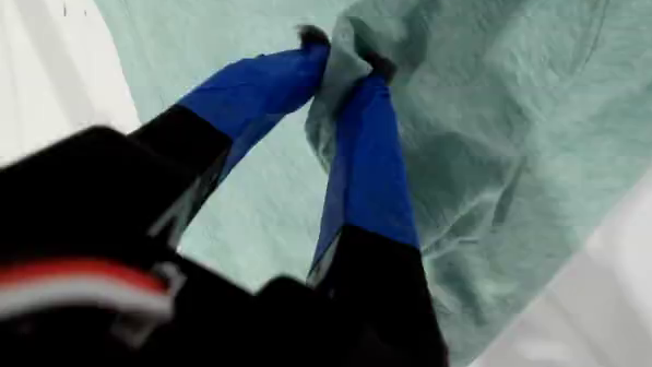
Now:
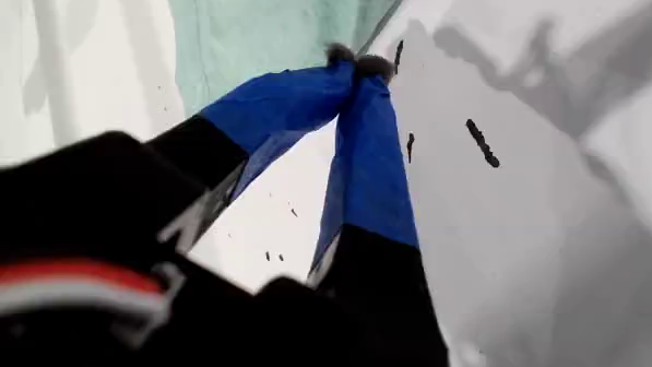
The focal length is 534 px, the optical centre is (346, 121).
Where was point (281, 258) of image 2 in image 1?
out of view
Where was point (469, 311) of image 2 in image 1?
out of view
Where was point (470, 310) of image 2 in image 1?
out of view
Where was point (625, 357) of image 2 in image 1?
out of view
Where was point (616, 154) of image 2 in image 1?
out of view
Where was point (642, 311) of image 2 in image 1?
out of view
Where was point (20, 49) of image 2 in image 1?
out of view
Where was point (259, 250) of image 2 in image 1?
out of view
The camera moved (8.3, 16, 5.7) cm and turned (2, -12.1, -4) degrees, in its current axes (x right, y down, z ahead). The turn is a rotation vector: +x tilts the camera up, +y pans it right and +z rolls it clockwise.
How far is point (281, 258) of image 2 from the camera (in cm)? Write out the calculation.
In image 1: out of view, so can't triangulate
Depth by eye ≈ 28.9 cm
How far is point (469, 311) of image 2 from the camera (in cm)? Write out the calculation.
In image 1: out of view, so can't triangulate
Depth by eye ≈ 21.1 cm
